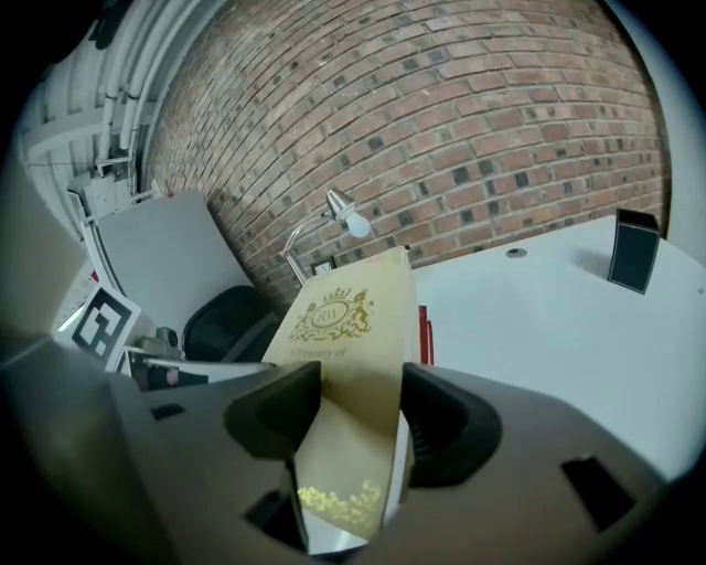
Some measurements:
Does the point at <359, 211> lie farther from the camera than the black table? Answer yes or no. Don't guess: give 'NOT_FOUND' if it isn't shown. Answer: NOT_FOUND
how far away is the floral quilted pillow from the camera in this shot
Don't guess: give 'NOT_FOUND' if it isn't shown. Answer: NOT_FOUND
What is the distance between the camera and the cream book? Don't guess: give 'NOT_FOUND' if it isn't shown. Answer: About 10.5 cm.
